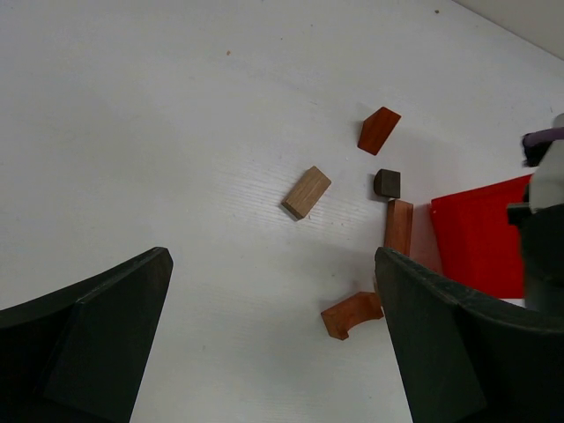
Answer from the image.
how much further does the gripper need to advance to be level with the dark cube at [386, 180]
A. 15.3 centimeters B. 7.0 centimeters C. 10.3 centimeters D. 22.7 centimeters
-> D.
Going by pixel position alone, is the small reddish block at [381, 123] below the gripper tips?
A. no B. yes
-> A.
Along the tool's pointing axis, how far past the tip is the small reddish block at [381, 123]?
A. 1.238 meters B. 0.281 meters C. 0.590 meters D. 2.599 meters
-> B.
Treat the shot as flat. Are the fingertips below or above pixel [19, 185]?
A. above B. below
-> B.
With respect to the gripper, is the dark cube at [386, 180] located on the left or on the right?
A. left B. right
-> B.
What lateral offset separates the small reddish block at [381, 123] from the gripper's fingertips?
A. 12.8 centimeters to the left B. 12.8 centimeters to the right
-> B.
